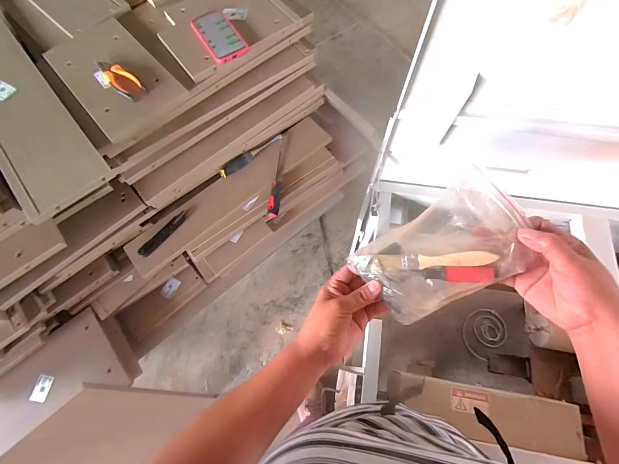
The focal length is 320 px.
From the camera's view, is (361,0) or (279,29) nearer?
(279,29)

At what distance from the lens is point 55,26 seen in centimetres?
79.6

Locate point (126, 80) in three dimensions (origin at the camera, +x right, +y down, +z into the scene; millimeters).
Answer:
(-399, -330, 688)

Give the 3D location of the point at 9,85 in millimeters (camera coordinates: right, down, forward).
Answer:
(-678, -330, 712)

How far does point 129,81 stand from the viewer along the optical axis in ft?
2.26

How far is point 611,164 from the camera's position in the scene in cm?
74.0

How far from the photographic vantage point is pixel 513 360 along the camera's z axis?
852 mm

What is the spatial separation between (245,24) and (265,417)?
2.673 feet

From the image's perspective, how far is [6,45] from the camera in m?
0.77

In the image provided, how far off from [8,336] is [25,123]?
0.51m

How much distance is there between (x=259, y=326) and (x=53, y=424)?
765 millimetres

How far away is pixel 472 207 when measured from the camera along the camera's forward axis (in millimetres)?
377

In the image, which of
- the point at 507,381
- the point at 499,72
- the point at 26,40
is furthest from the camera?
the point at 507,381

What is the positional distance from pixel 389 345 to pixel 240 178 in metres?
0.91

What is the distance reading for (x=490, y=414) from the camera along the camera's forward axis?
0.62m

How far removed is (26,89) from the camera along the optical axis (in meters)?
0.71

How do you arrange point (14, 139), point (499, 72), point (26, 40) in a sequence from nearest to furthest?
point (499, 72)
point (14, 139)
point (26, 40)

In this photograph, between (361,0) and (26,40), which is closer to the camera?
(26,40)

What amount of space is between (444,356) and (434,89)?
120.5 cm

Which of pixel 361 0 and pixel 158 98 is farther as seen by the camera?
pixel 361 0

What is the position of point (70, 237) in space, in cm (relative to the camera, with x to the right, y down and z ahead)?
(-56.3, 1.2, 74.4)

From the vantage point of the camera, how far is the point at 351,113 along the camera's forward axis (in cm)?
94.3

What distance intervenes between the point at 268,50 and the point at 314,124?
0.807ft
